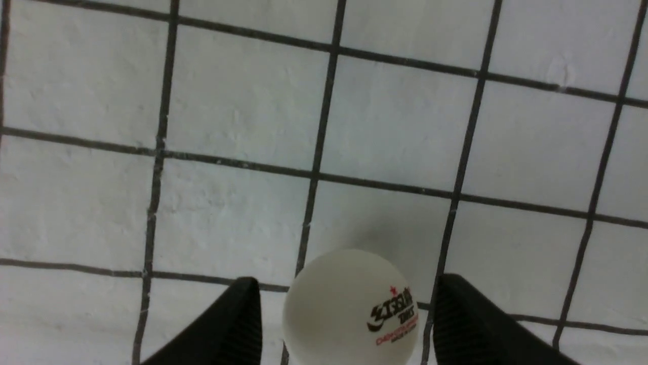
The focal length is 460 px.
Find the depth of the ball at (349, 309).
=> About 4.8in.
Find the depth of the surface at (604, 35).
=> About 5.9in.
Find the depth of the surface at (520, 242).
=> About 6.3in.
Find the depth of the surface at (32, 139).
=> About 5.5in.
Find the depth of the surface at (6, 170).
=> About 5.5in.
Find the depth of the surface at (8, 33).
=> About 5.3in.
